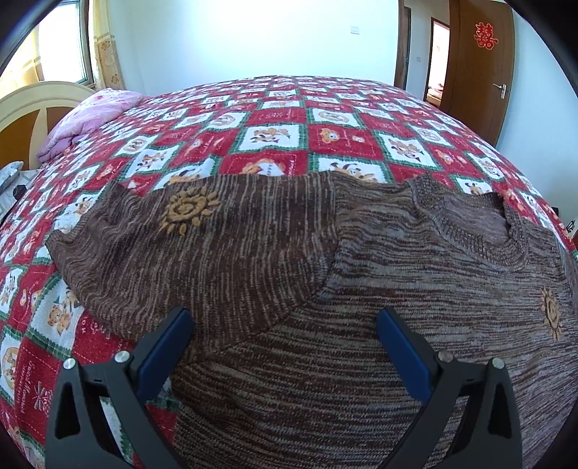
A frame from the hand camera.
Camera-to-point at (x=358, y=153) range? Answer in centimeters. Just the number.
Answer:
24.0
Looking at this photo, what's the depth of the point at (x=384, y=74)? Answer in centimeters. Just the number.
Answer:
147.9
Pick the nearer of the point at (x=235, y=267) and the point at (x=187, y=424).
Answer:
point at (x=187, y=424)
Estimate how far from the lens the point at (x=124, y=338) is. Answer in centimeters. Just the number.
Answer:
9.7
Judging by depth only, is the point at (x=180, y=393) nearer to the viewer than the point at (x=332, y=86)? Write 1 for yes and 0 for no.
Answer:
1
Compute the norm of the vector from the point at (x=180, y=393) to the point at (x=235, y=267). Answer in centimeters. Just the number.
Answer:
7.9
